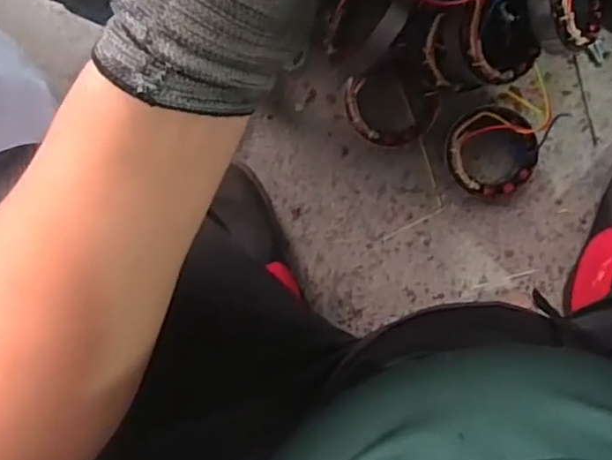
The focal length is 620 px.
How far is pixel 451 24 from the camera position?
66.0 cm

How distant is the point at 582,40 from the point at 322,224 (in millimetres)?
384

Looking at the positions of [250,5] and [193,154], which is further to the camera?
[193,154]

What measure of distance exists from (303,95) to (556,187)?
350 millimetres

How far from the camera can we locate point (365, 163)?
0.80 m

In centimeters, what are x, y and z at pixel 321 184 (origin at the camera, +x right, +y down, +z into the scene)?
(2.2, -6.2, 80.8)

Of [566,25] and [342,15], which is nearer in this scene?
[566,25]

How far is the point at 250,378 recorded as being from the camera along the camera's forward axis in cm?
46.0

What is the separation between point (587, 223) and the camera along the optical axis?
2.619ft

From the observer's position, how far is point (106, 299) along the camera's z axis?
266 mm

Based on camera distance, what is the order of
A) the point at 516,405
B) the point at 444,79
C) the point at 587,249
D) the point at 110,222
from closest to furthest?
the point at 110,222, the point at 516,405, the point at 444,79, the point at 587,249

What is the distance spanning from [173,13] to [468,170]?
639mm

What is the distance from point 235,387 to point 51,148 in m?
0.25

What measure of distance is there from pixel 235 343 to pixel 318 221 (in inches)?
14.92

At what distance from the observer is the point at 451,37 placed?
2.181 ft

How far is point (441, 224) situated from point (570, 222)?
172 mm

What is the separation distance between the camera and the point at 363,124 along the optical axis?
29.53 inches

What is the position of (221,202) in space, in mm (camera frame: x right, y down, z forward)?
(-96, -34, 729)

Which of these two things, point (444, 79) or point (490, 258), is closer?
point (444, 79)

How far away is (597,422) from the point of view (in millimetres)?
313

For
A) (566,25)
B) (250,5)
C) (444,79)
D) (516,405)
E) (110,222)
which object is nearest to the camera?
(250,5)

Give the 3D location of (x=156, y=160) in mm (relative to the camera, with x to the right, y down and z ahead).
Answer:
(-57, -28, 243)

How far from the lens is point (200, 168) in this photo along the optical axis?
0.851ft
